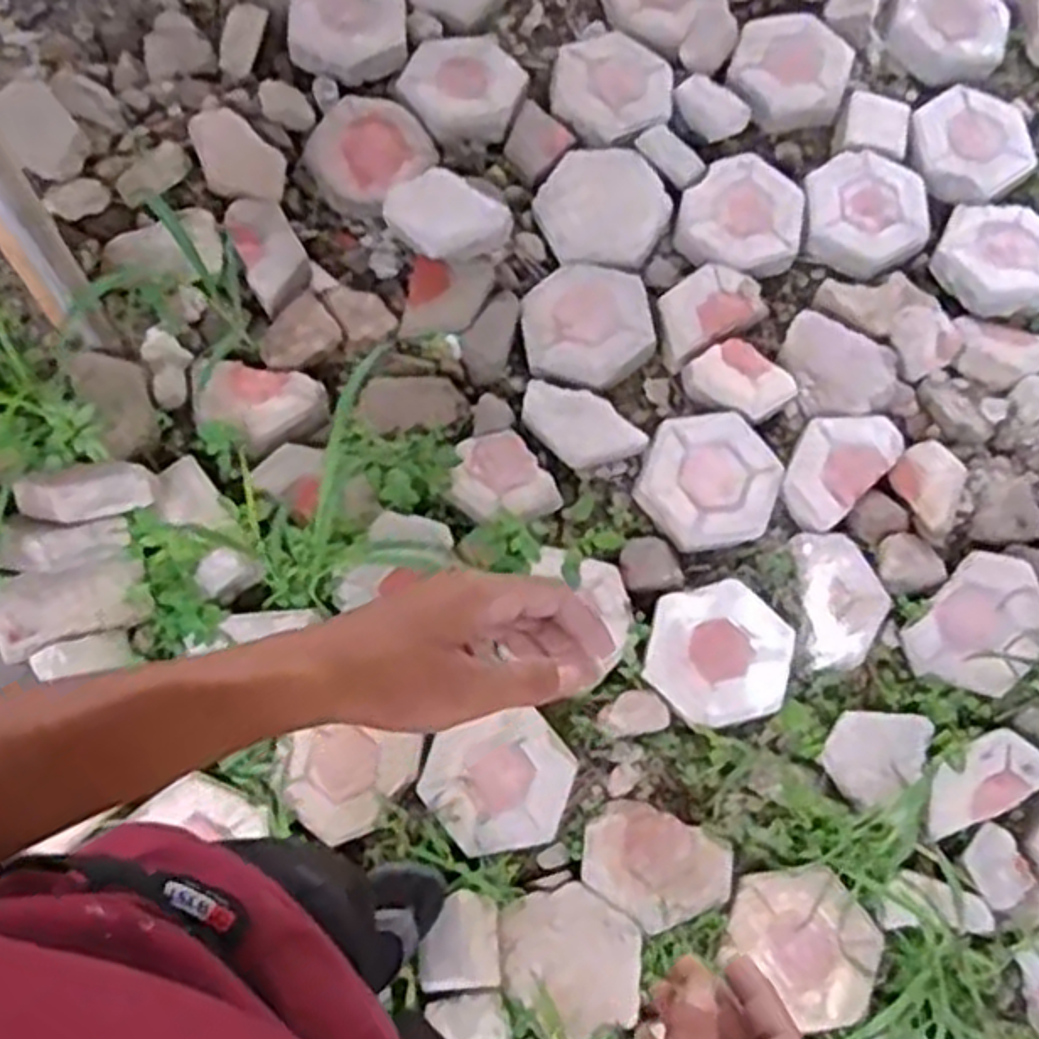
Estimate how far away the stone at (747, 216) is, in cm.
174.2
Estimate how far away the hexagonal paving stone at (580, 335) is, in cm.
163.9
